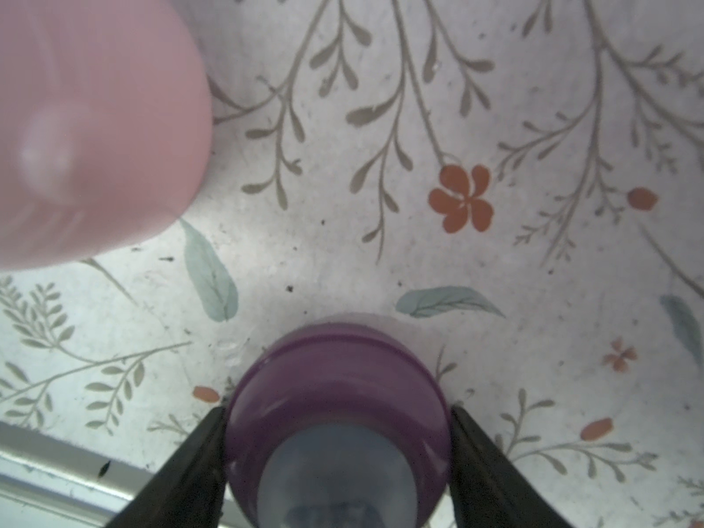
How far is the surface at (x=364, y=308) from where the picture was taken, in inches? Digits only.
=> 3.5
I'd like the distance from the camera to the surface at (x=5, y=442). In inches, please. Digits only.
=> 3.7
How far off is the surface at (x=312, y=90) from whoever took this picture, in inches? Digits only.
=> 2.9
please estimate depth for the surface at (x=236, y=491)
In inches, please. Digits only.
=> 3.2
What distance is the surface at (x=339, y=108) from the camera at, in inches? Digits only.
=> 2.9
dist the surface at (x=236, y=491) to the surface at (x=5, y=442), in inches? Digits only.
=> 3.4
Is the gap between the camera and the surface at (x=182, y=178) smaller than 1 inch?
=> nope
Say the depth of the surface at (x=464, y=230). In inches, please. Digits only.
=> 3.3
